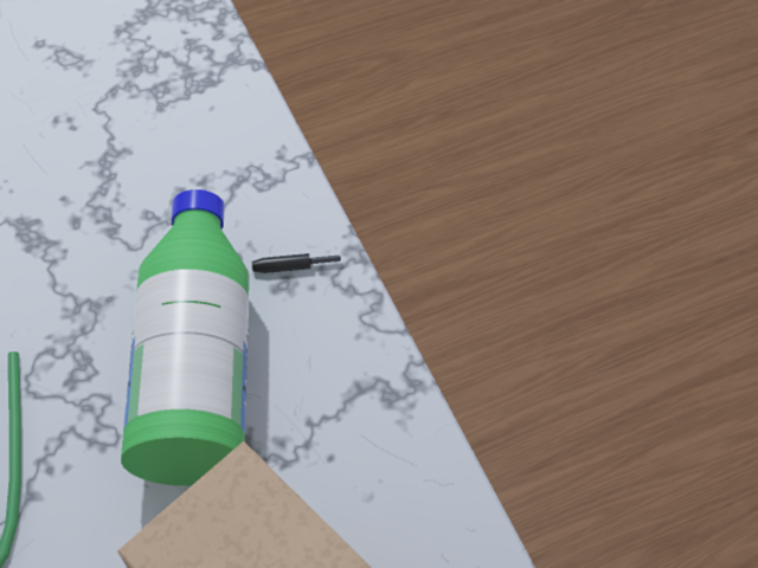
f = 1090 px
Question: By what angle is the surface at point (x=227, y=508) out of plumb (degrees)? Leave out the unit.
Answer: 90

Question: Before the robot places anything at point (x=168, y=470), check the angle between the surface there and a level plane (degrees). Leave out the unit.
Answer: 90

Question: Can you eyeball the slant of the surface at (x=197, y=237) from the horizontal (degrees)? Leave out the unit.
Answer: 30

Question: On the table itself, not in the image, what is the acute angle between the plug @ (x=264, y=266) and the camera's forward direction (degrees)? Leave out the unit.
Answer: 82

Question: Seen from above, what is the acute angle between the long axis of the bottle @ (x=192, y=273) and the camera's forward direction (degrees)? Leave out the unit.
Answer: 3

